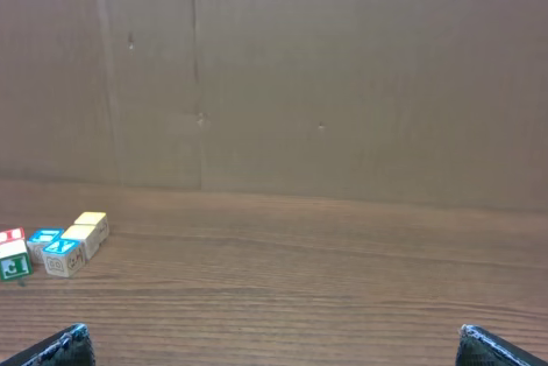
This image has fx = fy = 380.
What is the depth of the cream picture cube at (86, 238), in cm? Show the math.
Actual span ≈ 3.9 cm
Edge pixels: (72, 226), (98, 249)
Span in pixels = √((98 - 72)² + (249 - 226)²) = 35 px
Depth = focal length · actual span / span in pixels = 380 · 3.9 / 35 = 42.3 cm
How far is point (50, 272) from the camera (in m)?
0.419
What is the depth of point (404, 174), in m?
0.596
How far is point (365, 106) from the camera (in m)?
0.558
